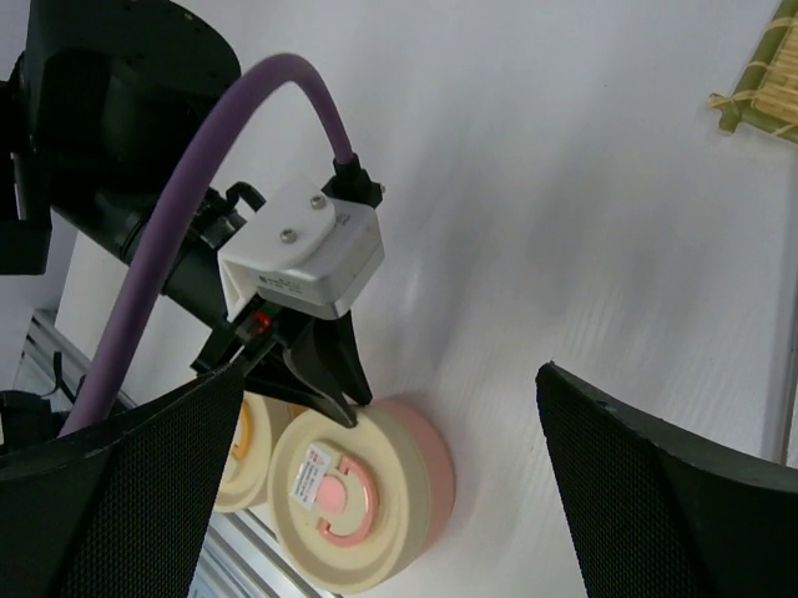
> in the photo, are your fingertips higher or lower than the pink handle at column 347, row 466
higher
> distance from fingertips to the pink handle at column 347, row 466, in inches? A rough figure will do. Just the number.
7
